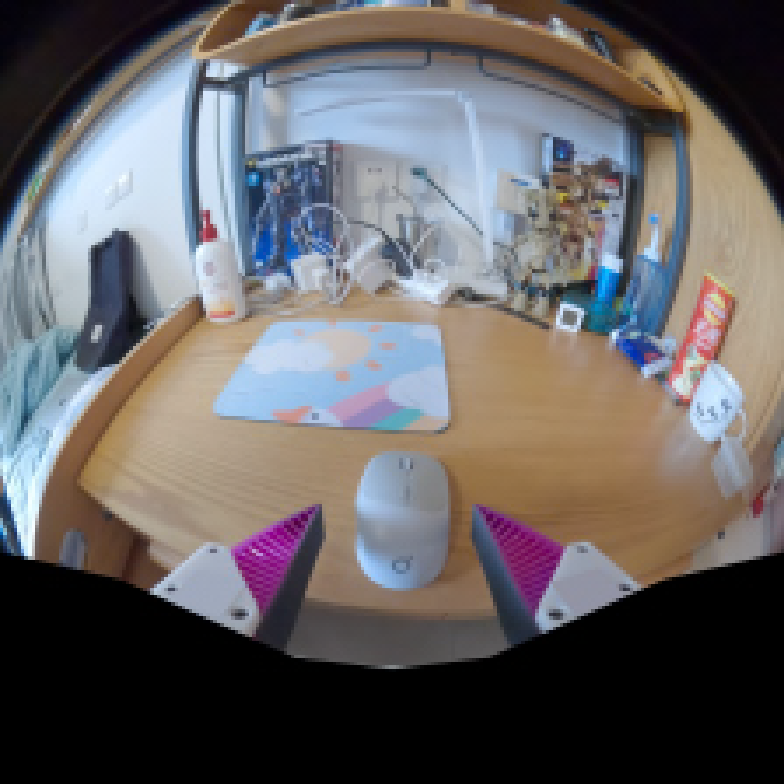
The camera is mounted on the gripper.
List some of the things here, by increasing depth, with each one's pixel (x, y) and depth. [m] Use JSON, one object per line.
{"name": "white computer mouse", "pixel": [404, 512], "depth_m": 0.183}
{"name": "light blue mouse pad", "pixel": [369, 376], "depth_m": 0.351}
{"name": "white pump bottle", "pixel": [218, 281], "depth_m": 0.412}
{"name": "small white square device", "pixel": [568, 316], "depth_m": 0.448}
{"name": "blue bottle", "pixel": [610, 271], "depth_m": 0.458}
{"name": "white power strip", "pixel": [428, 288], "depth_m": 0.481}
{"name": "white cable", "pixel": [337, 295], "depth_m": 0.513}

